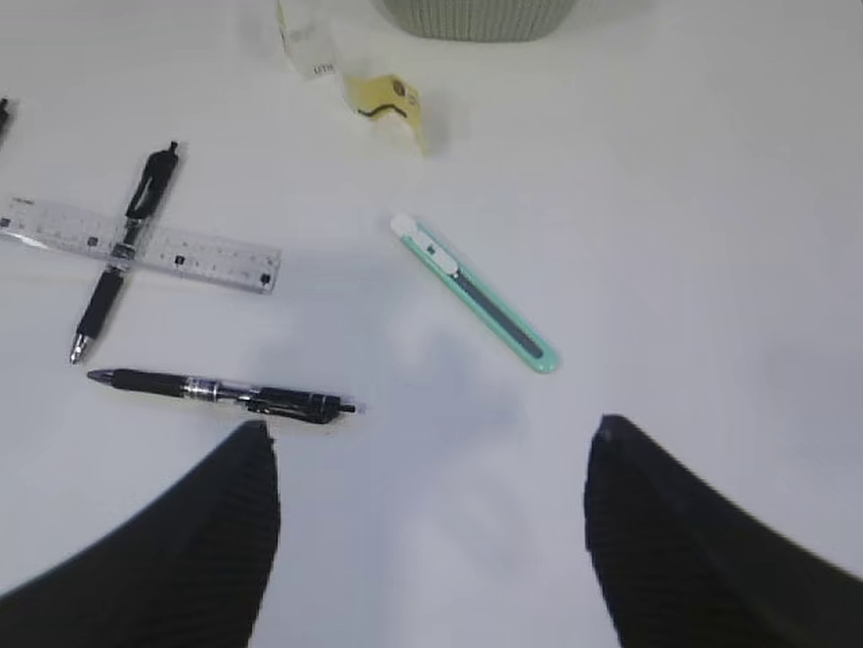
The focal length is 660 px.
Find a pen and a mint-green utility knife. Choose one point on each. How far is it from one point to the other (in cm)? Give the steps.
Pen: at (159, 168), depth ~ 40.6 cm
Mint-green utility knife: at (507, 324), depth ~ 37.2 cm
Gap across the image ~ 22.9 cm
Depth gap = 40.6 - 37.2 = 3.4 cm
Total distance = sqrt(gap across the image**2 + depth gap**2) = sqrt(22.9**2 + 3.4**2) = 23.2 cm
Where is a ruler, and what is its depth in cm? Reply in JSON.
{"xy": [37, 223], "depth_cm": 39.9}
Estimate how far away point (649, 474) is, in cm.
9.5
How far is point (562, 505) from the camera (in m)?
0.35
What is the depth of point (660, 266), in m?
0.39
